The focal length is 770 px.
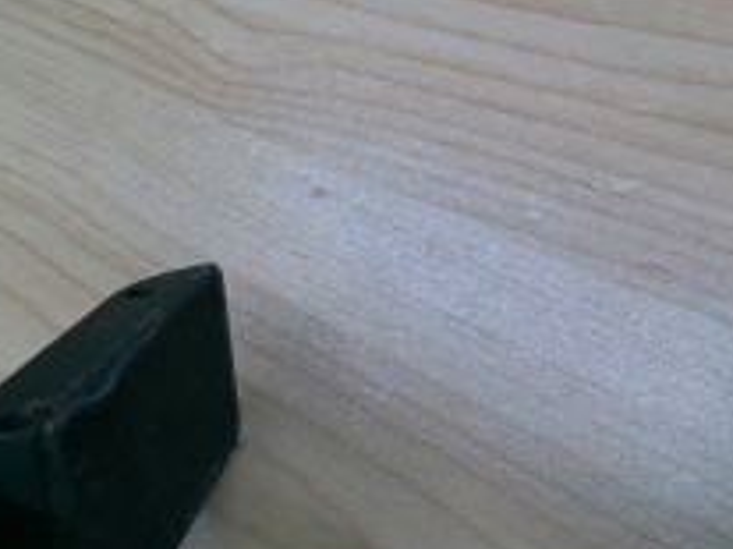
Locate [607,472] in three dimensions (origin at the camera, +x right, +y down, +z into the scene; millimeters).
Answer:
(31, 25, 94)

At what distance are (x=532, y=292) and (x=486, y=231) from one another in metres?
0.012

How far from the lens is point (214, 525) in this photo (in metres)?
0.099

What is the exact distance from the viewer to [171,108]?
13.0 centimetres

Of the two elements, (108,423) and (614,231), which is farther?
(614,231)

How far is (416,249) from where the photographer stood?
0.112 m

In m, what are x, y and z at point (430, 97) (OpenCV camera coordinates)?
(0.011, -0.029, 0.125)

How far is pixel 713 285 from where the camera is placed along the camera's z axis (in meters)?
0.103

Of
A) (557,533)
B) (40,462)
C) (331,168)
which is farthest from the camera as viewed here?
(331,168)

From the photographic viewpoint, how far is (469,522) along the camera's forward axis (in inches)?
3.70

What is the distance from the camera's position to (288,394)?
105mm

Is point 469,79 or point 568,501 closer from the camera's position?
point 568,501

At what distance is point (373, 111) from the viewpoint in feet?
0.409

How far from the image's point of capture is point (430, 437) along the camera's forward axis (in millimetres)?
100

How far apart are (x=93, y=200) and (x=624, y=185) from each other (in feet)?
0.263

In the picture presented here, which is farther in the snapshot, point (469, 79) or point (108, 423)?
point (469, 79)

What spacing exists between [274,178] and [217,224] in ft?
0.036

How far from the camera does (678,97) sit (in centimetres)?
11.8

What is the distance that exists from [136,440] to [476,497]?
0.140 ft

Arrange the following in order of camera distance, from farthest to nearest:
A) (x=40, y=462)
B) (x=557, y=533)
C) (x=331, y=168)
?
(x=331, y=168)
(x=557, y=533)
(x=40, y=462)

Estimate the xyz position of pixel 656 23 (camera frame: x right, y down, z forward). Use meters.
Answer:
(0.050, -0.043, 0.126)

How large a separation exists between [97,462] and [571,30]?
10.0 cm

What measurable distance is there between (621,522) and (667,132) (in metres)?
0.061
